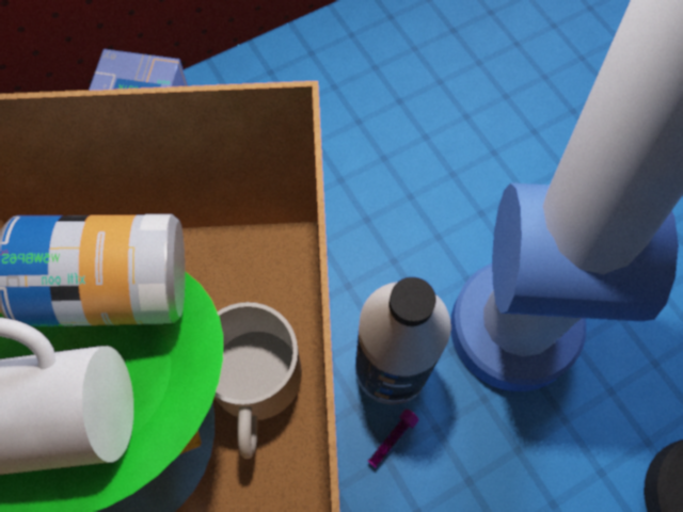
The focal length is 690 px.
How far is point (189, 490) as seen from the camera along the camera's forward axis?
0.522m

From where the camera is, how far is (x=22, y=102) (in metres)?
0.469

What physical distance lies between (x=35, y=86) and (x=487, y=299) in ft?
2.406

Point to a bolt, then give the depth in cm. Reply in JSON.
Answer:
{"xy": [394, 436], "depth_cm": 58.3}

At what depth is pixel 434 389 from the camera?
0.611 meters

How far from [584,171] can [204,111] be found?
265mm

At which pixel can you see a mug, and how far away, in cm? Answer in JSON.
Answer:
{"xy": [256, 368], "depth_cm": 61.0}

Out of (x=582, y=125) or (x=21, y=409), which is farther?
(x=21, y=409)

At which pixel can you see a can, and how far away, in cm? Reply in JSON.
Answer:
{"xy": [92, 270], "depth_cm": 43.0}

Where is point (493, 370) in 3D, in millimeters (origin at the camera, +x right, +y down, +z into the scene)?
(129, 97, 583)

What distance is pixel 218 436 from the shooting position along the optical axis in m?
0.591

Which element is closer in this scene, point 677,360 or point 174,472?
point 174,472

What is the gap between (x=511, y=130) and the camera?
71.4 cm

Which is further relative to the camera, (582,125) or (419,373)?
(419,373)

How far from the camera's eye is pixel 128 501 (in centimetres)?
53.2

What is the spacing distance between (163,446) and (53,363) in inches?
3.41

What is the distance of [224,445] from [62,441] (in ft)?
0.702

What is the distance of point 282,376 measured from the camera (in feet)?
1.994

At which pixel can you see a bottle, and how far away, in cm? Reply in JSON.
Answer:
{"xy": [400, 339], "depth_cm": 46.4}

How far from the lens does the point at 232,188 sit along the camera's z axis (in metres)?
0.598

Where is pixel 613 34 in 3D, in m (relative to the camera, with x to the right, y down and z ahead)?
(0.302, -0.246, 0.763)
